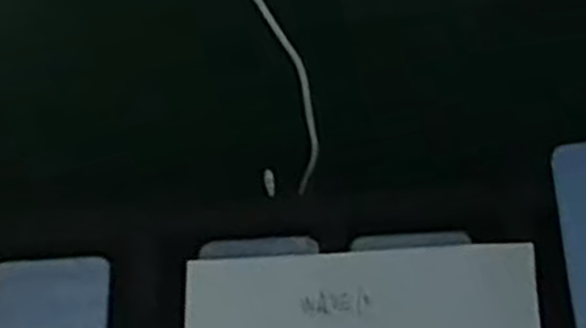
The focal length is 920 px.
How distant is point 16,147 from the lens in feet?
2.022

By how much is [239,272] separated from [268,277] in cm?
1.8

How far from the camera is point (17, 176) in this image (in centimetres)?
61.7

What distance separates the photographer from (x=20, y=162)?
616 mm

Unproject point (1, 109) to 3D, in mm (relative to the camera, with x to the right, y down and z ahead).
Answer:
(-182, -35, 615)

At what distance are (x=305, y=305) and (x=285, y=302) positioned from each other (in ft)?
0.039

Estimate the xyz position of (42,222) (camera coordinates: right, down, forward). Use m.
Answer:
(-0.157, 0.037, 0.613)

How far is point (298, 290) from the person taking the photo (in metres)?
0.553

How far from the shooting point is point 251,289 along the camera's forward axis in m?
0.558

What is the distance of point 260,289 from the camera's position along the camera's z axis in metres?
0.557

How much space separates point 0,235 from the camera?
2.040 feet

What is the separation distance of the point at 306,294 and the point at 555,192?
16.0 centimetres

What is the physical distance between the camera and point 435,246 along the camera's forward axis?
1.798 ft

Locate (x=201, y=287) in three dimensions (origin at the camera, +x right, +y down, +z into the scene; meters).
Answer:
(-0.053, 0.073, 0.561)

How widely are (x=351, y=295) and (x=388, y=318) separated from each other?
26 mm

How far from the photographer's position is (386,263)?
1.791ft
